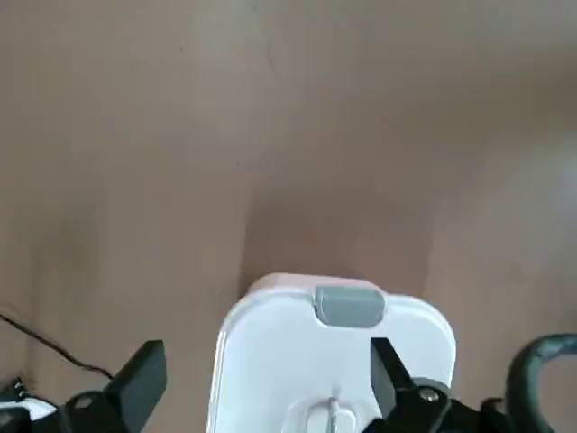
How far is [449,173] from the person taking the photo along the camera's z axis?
0.474 metres

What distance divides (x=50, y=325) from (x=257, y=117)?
1.269ft

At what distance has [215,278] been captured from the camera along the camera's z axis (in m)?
0.467

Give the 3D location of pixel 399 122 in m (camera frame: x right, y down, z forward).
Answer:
(0.144, -0.126, 0.456)

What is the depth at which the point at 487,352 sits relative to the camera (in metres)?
0.517

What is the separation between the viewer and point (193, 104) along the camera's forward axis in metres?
0.434

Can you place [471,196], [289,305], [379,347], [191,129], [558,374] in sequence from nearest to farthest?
1. [379,347]
2. [289,305]
3. [191,129]
4. [471,196]
5. [558,374]

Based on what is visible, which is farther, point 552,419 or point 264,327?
point 552,419

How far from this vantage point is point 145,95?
42.9 centimetres

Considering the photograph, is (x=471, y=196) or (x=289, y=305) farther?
(x=471, y=196)

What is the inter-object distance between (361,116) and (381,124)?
30mm

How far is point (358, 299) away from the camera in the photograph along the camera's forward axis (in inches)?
12.51

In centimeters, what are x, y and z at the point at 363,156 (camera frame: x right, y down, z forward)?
(9.7, -8.1, 45.9)

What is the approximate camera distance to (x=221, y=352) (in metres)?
0.318

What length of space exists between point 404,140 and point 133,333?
17.56 inches

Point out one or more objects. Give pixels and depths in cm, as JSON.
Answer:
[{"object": "lid", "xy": [288, 362], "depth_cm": 32.2}]

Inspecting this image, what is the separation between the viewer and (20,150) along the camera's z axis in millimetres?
427

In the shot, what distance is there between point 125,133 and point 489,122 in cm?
47.6
